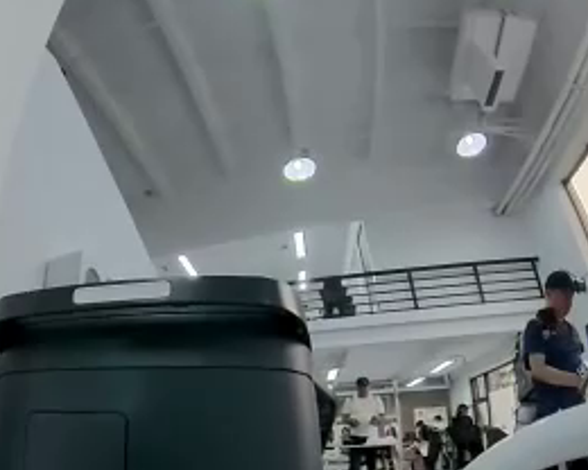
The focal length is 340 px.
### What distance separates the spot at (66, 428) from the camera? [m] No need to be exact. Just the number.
0.3

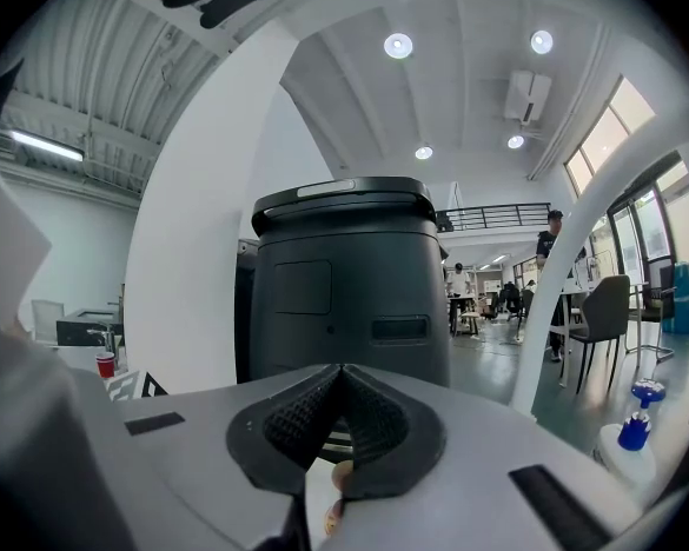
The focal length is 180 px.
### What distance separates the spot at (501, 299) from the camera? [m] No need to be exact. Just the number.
4.0

